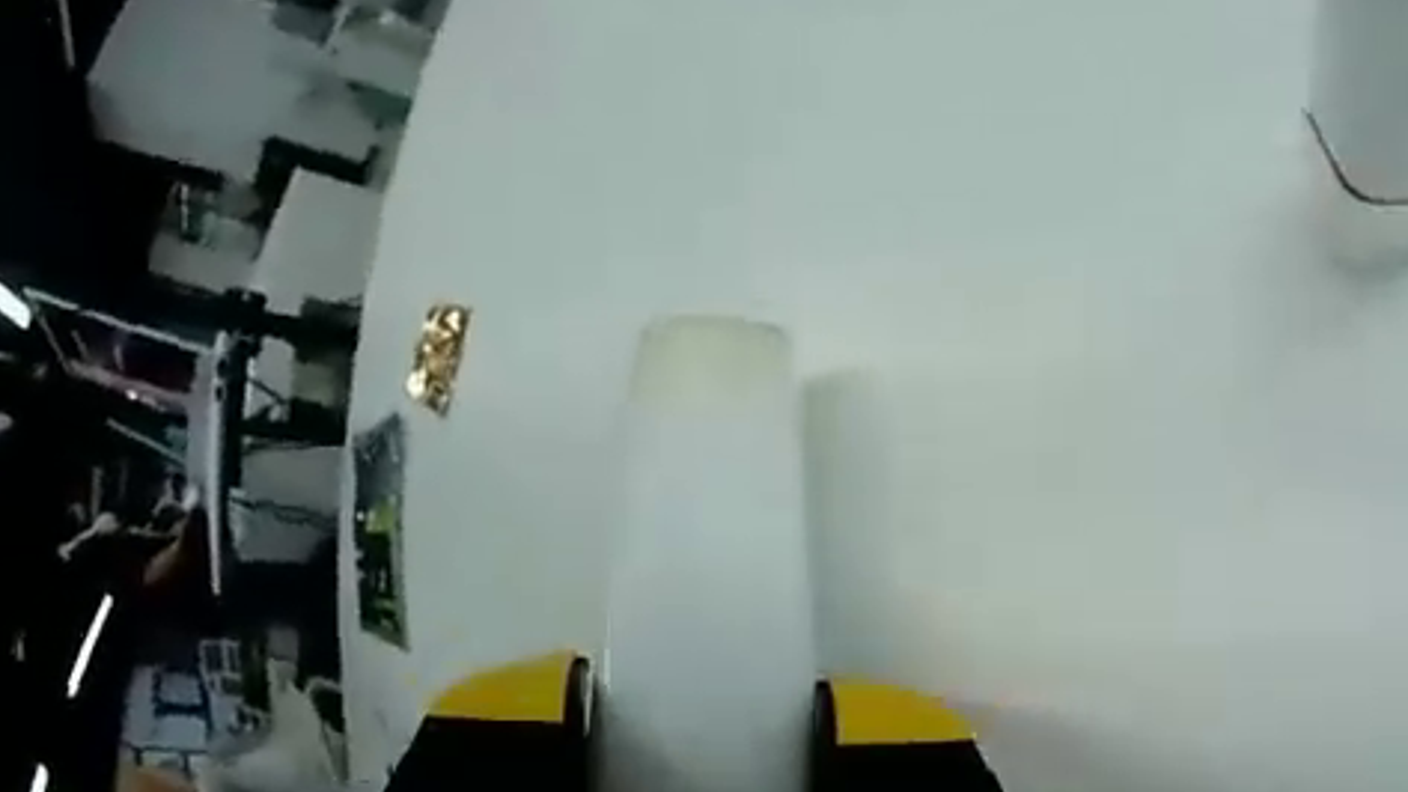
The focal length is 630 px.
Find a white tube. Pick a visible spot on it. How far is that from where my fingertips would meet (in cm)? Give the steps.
Where the fingertips would meet: pixel (747, 638), depth ~ 12.8 cm
White tube: pixel (704, 707), depth ~ 8.7 cm
Forward = object depth - fingertip depth = 8.7 - 12.8 = -4.1 cm
Right of the fingertips ~ -1.0 cm
Down from the fingertips ~ -0.6 cm
Distance = sqrt(forward**2 + right**2 + down**2) = sqrt((-4.1)**2 + (-1.0)**2 + (-0.6)**2) = 4.3 cm
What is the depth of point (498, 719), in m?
0.078
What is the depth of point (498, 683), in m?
0.087
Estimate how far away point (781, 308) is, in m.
0.183
